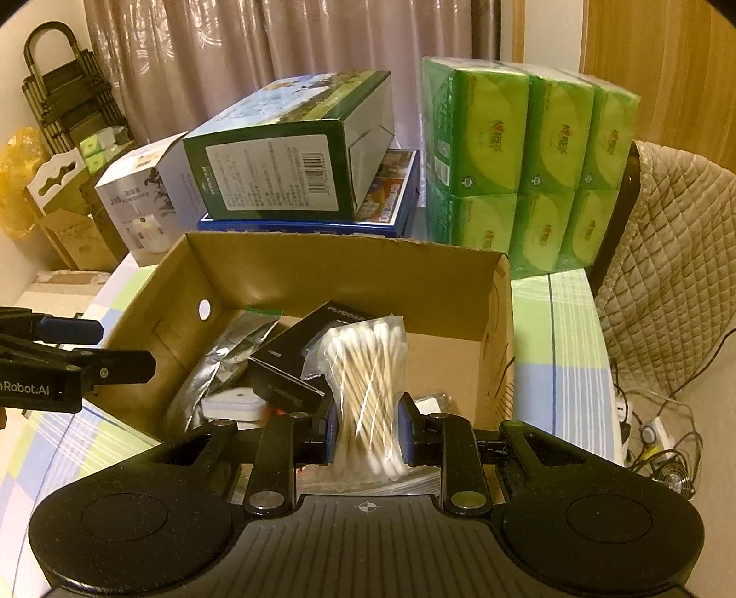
Distance from camera to the spot at [283, 294]: does it exceed 92 centimetres?
No.
Give an estimate of the distance between the spot at [226, 211] and the spot at [283, 294]. Tell me briefly.
It comes to 13.8 centimetres.
What distance separates the spot at [209, 267] from the spot at [311, 169]? Tell me briefly.
Best guess: 16.2 centimetres.
